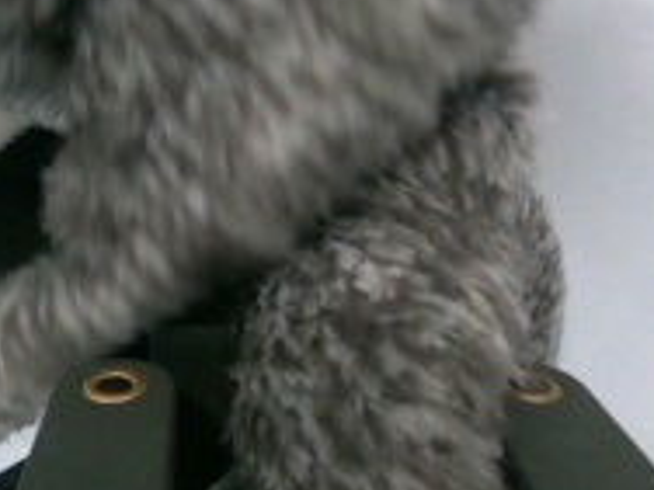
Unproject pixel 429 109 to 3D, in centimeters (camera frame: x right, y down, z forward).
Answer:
(1.0, -1.4, 7.8)

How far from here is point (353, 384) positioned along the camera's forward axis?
68 millimetres

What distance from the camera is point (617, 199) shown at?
133 mm

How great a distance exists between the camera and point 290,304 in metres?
0.073

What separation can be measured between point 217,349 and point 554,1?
9.8 cm

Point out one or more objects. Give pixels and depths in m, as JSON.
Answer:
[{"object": "shaggy grey plush toy", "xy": [297, 119], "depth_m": 0.072}]

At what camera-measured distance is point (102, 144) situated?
0.079 metres

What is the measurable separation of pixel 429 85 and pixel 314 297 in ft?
0.077

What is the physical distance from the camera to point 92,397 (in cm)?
7.3

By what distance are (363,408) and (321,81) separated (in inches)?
1.18

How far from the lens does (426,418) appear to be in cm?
6.6

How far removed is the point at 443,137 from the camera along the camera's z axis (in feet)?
0.266

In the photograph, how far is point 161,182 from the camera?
3.03 inches

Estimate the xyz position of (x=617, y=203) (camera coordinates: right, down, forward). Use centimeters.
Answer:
(4.7, -0.7, 13.3)

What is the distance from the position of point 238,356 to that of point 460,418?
0.023 meters
